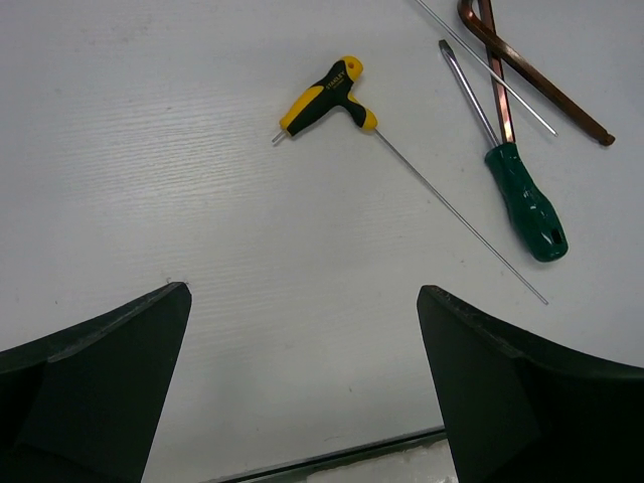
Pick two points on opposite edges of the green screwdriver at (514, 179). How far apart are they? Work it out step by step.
Real span ≈ 19.4 cm
Endpoints: (445, 40), (555, 260)
Span in pixels = √((555 − 445)² + (260 − 40)²) = 246 px
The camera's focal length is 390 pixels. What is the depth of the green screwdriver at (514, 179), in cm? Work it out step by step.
Distance from the camera = focal length × real span / span in pixels = 390 × 19.4 / 246 = 30.8 cm
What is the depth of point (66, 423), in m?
0.08
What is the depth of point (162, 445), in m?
0.27
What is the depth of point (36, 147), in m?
0.27
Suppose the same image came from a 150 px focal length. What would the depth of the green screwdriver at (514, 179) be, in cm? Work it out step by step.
Distance from the camera = focal length × real span / span in pixels = 150 × 19.4 / 246 = 11.8 cm
